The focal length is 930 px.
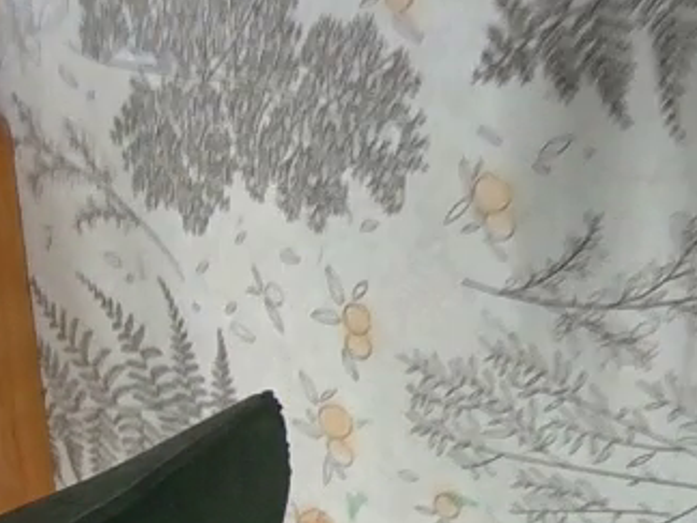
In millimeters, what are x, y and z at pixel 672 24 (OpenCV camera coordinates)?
(66, -49, 184)

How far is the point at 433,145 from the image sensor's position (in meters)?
0.232

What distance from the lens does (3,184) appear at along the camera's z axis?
1.152 feet

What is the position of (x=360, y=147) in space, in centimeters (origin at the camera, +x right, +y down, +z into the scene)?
(0.4, -2.9, 24.8)

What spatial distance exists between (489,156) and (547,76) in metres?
0.025

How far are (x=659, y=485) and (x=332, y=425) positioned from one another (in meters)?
0.105

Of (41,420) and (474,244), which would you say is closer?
(474,244)

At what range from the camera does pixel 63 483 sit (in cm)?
39.3

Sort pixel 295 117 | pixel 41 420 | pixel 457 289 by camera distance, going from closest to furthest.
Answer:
pixel 457 289 < pixel 295 117 < pixel 41 420

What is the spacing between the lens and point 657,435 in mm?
211

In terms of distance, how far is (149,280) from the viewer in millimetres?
322

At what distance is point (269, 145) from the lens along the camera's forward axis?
26.9 cm

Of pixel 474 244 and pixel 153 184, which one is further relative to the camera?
pixel 153 184

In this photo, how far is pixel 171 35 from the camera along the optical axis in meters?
0.284

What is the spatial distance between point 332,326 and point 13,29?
14.9cm

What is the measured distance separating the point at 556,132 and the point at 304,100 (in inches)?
2.99

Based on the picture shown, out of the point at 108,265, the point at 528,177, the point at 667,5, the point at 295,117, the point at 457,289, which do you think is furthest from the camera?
the point at 108,265

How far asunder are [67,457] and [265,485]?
265 millimetres

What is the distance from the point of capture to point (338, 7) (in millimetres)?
241

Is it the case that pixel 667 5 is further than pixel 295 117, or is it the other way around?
pixel 295 117

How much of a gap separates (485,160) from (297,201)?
0.212 ft

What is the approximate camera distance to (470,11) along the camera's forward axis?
0.707 ft

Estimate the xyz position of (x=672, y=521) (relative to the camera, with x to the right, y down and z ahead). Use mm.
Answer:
(78, 64, 214)
